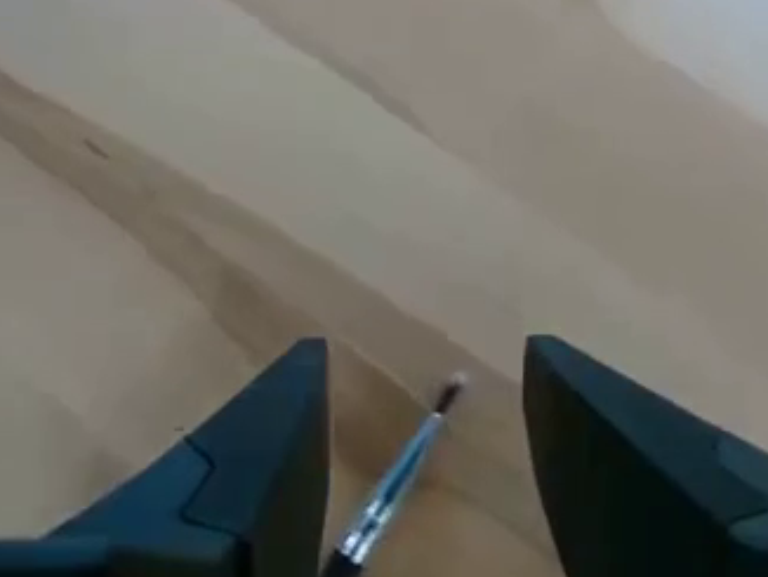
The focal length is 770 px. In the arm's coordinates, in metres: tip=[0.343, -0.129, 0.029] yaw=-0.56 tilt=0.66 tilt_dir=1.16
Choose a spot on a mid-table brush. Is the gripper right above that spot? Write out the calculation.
Mid-table brush: at (385, 500)
Going straight down, the gripper lands at: (445, 401)
Offset right in the picture ≈ -0.012 m
Offset up in the picture ≈ -0.018 m
Picture right, in the arm's axes = (cos(yaw), sin(yaw)) = (cos(-0.56), sin(-0.56)) = (0.847, -0.531)
Picture up, in the arm's axes = (-sin(yaw), cos(yaw)) = (0.531, 0.847)
Move = offset right · picture right + offset up · picture up = -0.012 · (0.847, -0.531) + (-0.018) · (0.531, 0.847) = (-0.020, -0.009) m
Target = tip + move = (0.343, -0.129) + (-0.020, -0.009) = (0.323, -0.138) m
Length of the move = √((-0.020)² + (-0.009)²) = 0.022 m
Lined up (within 0.02 m)? 0.022 ≥ 0.02, so no
